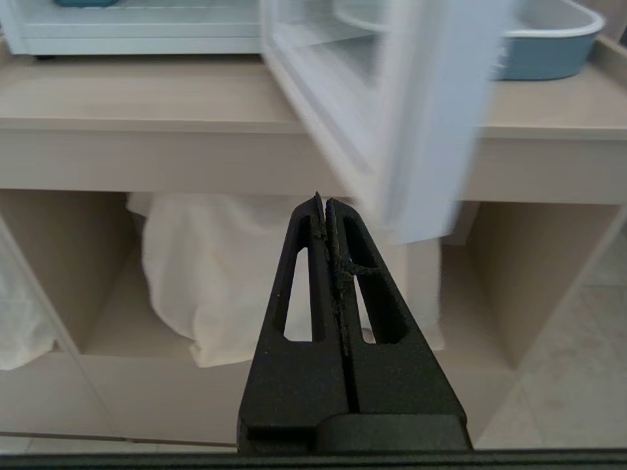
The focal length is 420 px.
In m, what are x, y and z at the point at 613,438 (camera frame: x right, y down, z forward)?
(0.764, 0.519, 1.124)

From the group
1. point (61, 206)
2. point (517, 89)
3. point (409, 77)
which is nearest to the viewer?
point (409, 77)

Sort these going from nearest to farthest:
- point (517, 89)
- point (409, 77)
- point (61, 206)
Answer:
point (409, 77) → point (517, 89) → point (61, 206)

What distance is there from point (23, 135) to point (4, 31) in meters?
0.173

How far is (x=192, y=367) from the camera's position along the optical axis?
79.1 centimetres

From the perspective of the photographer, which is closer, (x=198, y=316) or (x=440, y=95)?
(x=440, y=95)

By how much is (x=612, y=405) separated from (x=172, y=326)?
1185 millimetres

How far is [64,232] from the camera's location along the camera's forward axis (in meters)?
0.707

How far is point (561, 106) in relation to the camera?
1.634 ft

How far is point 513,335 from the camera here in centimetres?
80.8

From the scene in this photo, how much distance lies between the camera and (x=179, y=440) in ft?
3.321

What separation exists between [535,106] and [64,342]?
0.820 metres

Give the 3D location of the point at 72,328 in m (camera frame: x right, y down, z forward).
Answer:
(-0.433, 0.168, 0.741)

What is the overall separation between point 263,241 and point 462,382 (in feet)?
1.527

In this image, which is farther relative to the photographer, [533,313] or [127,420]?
[127,420]

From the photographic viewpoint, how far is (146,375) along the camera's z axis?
0.811 metres

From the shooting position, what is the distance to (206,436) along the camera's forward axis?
98.3 centimetres

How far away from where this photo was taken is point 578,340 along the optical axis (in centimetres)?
132.8

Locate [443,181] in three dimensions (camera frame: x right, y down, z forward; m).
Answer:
(0.076, -0.032, 0.255)

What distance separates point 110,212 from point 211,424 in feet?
1.706

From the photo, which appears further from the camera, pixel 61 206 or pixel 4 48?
pixel 61 206

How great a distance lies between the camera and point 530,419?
3.767ft

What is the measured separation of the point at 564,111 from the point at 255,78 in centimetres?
36.0
